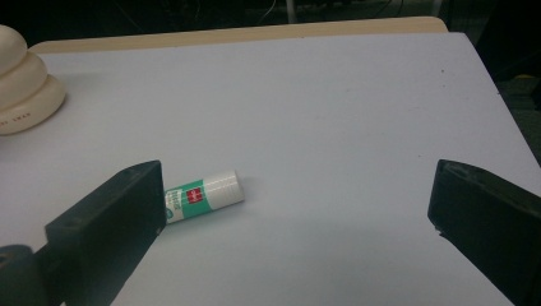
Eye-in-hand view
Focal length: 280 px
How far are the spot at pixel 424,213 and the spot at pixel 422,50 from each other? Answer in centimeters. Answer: 21.7 cm
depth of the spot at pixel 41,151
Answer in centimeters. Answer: 30.7 cm
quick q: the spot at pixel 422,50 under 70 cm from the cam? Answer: yes
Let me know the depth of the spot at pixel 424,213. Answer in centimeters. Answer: 18.8 cm
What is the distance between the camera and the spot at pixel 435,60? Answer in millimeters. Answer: 301 mm
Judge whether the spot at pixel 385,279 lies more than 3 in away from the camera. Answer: yes
